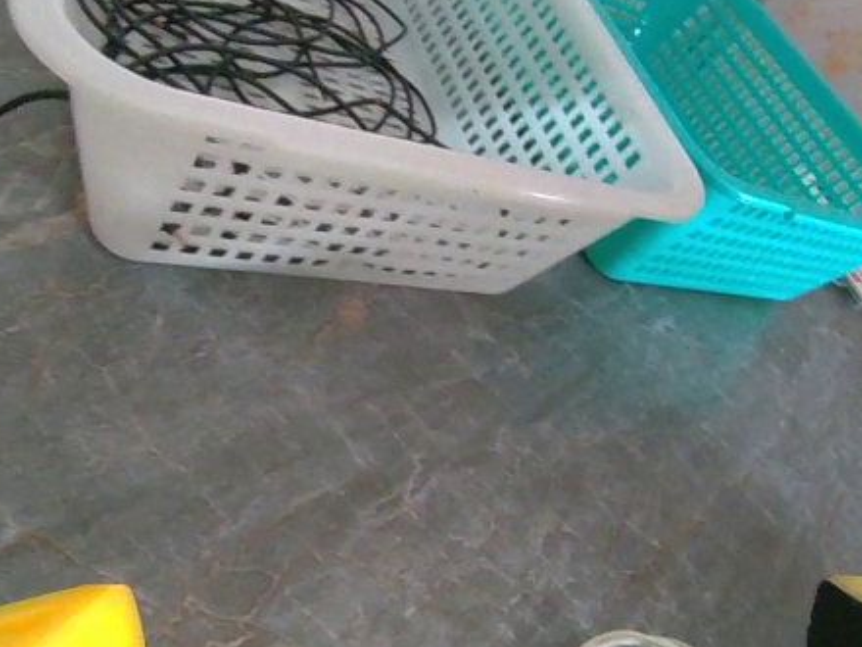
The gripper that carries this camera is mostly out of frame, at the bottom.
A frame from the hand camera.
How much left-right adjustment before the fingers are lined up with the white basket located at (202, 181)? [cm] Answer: left: 8.4 cm
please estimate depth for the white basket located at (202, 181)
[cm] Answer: roughly 23.8 cm
